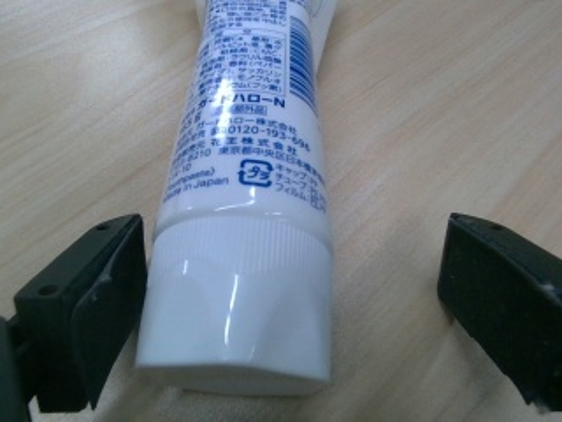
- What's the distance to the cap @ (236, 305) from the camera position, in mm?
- about 66mm
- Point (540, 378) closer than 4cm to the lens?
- no
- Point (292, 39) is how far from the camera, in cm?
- about 9.9cm
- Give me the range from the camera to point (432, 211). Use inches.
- about 4.8in
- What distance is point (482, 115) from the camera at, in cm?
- about 14.1cm
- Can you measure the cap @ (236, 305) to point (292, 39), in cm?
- about 7.0cm
